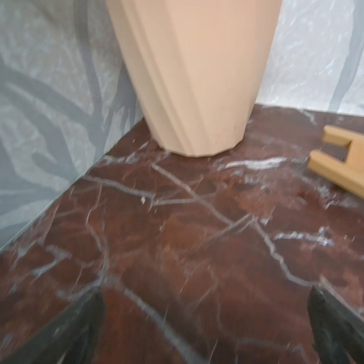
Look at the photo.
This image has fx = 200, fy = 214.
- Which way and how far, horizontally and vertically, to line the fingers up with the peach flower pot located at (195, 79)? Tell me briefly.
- Move the gripper 0.9cm left and 8.1cm up.
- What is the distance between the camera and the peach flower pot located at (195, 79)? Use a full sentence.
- The camera is 20.5cm from the peach flower pot located at (195, 79).
